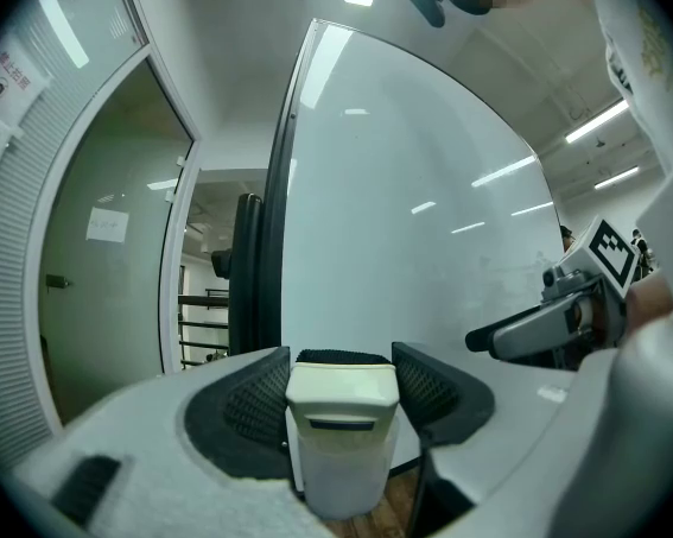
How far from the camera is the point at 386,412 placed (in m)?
0.063

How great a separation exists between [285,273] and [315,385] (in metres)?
0.093

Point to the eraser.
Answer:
(341,435)

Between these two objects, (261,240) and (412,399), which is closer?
(412,399)

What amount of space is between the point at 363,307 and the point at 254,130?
208.4 centimetres

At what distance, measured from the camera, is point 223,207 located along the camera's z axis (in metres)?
3.086

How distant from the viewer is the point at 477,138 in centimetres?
27.9

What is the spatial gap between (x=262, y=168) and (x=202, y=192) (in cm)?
223.1

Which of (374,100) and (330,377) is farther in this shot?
(374,100)

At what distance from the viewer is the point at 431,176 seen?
210 millimetres

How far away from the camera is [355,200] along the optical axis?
17.0 centimetres

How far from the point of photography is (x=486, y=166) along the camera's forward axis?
26.6cm

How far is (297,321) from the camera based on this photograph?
0.143m

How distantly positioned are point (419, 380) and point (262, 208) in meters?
0.157

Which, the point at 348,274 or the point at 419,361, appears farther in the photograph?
the point at 348,274

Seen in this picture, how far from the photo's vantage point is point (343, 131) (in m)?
0.177

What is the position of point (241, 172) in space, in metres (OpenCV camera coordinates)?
(-0.895, -0.900, 1.438)

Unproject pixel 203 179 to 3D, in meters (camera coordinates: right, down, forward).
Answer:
(-1.338, -0.885, 1.435)
